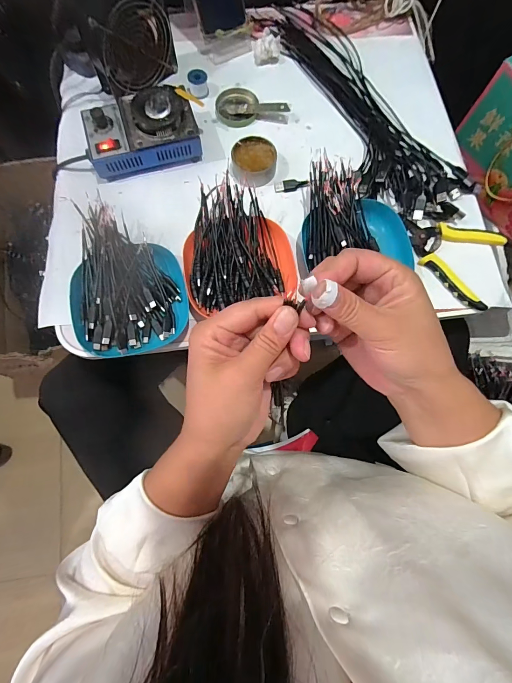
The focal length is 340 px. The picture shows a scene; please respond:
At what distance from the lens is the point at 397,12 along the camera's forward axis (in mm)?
559

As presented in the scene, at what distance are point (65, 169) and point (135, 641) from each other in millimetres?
559

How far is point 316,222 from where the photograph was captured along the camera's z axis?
1.423ft

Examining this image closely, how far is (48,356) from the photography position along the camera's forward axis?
2.115 feet

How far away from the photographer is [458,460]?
0.269 meters

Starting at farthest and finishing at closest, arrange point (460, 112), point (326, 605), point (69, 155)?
point (460, 112), point (69, 155), point (326, 605)

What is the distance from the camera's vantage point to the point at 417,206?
461 millimetres

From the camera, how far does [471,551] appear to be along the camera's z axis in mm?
219

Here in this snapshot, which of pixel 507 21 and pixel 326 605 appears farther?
pixel 507 21

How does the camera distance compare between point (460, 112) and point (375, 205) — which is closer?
point (375, 205)

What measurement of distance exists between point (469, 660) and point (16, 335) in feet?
3.092

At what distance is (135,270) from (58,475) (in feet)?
2.392

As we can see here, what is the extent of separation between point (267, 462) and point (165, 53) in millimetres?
601

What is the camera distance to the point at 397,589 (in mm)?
200

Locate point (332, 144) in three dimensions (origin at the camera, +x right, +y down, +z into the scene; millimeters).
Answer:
(116, -299, 511)

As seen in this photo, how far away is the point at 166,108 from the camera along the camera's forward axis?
454 millimetres

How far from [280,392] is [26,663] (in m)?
0.666

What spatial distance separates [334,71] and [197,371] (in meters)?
0.576

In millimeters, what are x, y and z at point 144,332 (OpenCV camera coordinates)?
(-139, -11, 419)

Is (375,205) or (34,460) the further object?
(34,460)

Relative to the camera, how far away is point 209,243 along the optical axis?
426 mm

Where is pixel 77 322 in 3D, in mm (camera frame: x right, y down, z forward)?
(-213, -23, 402)

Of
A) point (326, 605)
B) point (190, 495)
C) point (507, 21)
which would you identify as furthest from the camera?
point (507, 21)
